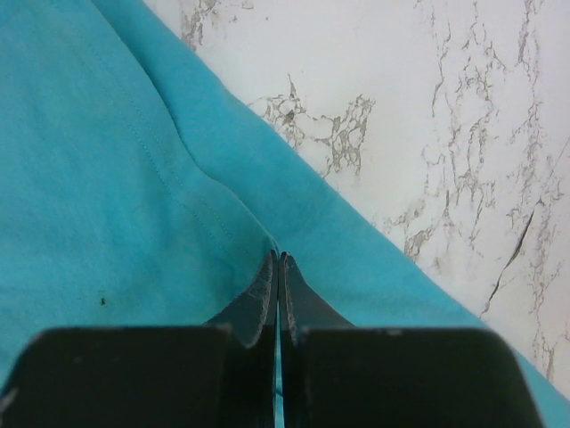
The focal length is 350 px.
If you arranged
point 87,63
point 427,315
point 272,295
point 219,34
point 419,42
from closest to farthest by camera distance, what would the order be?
1. point 272,295
2. point 87,63
3. point 219,34
4. point 427,315
5. point 419,42

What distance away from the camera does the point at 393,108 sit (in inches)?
8.55

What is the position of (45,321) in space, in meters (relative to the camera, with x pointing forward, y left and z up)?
(0.139, 0.096, -0.043)

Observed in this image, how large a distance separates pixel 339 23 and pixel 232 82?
3.12 inches

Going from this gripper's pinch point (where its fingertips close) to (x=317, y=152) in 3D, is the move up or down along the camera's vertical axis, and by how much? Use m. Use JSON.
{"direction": "up", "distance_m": 0.056}

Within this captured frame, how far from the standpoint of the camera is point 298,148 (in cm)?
19.4

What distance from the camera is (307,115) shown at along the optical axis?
197 mm

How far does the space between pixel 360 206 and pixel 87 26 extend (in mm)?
159

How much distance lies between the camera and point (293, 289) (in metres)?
0.104

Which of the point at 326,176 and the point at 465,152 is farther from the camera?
the point at 465,152

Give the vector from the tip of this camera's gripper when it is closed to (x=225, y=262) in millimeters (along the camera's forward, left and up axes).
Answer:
(12, 25, -1)

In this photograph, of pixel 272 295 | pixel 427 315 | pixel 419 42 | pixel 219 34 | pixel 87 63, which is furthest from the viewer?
pixel 419 42

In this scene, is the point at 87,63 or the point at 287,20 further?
the point at 287,20

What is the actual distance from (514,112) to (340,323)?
0.255 metres

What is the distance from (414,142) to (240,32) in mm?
124

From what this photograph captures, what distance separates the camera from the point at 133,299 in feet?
0.490

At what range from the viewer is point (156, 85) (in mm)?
157

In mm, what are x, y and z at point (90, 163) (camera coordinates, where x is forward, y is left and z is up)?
(147, 82, 22)

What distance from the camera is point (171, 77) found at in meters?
0.158

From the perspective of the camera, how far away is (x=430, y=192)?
0.223 meters

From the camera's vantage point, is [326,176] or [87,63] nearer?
[87,63]

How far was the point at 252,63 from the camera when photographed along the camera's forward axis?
0.188 meters

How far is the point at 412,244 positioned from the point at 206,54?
0.531ft

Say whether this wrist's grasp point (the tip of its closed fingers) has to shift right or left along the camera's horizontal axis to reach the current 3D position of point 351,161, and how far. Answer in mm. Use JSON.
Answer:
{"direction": "right", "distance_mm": 42}

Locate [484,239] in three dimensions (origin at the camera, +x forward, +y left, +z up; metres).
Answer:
(0.237, -0.138, -0.017)

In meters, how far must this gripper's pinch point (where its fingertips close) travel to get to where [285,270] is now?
0.026

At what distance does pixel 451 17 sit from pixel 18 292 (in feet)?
0.969
